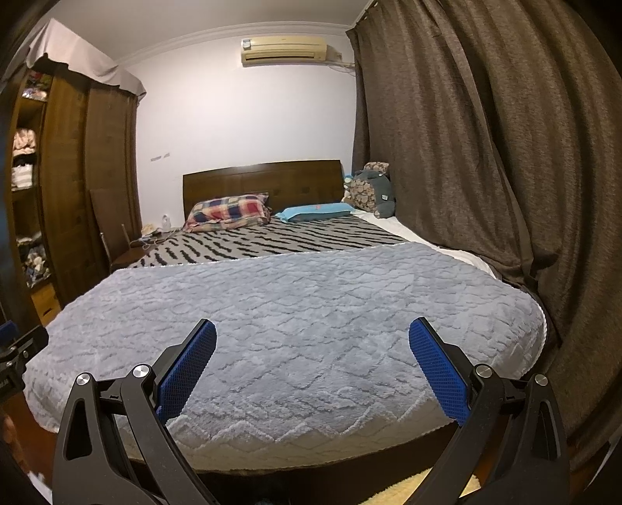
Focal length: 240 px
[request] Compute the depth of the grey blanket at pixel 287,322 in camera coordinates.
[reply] Relative to the camera, the grey blanket at pixel 287,322 sits at a depth of 0.5m.
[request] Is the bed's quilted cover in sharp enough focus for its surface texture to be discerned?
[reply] Yes, the texture of the quilted cover is clearly discernible.
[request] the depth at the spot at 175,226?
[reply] In camera coordinates, the spot at 175,226 has a depth of 2.0m.
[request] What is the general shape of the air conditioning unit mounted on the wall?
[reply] The unit is a long, horizontal rectangle.
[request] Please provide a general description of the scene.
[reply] The photograph shows a bedroom with a large bed covered in a pale grey quilted spread, with pillows and a plush toy near its wooden headboard. A wooden wardrobe with open shelves stands on the left, while long brown curtains hang on the right. Two dark gripper fingers with blue pads extend into the foreground.
